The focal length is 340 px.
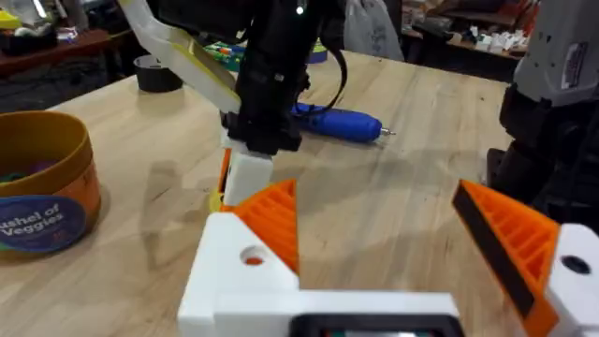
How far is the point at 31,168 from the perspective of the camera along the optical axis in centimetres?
39.3

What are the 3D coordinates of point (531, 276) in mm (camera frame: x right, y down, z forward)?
(103, 46, 150)

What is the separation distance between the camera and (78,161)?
320mm

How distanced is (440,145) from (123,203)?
0.486 metres

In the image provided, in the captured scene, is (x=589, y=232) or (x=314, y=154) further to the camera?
(x=314, y=154)

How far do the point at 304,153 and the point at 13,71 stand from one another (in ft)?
3.963

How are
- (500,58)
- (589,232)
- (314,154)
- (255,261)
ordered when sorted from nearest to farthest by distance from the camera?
(255,261) < (589,232) < (314,154) < (500,58)

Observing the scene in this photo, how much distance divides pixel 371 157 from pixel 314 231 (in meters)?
0.190

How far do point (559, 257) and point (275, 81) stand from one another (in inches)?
8.48

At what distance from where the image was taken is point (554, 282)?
0.459ft

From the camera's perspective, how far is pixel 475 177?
0.507 metres

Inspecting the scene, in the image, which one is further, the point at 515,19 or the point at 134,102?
the point at 515,19

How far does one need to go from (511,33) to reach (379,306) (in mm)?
2234

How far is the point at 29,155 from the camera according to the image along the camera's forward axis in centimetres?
39.0

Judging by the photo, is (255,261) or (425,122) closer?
(255,261)

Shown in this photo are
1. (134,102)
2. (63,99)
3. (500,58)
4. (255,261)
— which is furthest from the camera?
(63,99)

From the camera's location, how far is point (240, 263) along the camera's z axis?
0.128 meters

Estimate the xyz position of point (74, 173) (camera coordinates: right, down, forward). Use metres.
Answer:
(-0.208, 0.001, 0.319)

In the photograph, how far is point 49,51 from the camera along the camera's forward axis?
1265 millimetres

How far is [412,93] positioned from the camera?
754 millimetres

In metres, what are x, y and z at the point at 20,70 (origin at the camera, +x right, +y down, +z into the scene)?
(-0.957, -0.350, 1.178)

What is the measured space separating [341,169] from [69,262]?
13.55 inches

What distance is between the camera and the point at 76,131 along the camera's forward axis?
1.225ft
